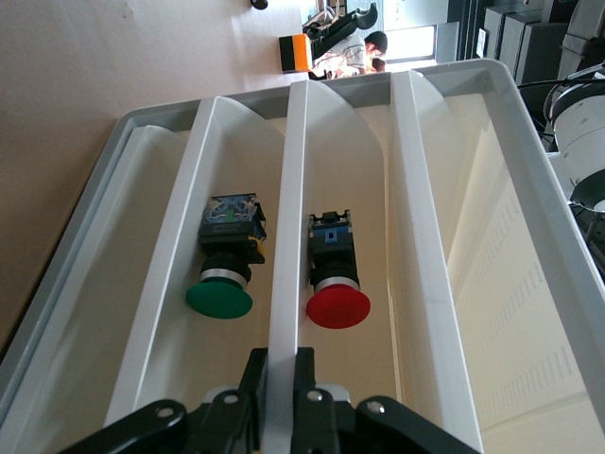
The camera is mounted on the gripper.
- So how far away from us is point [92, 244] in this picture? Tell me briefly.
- Point [92, 244] sits about 0.232 m away.
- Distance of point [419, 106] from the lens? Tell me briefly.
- Close to 0.251 m.
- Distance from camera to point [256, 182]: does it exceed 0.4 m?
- No.
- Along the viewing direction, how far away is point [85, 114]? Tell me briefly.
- I'd say 0.258 m.
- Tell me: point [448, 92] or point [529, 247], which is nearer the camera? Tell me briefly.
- It looks like point [529, 247] is nearer.
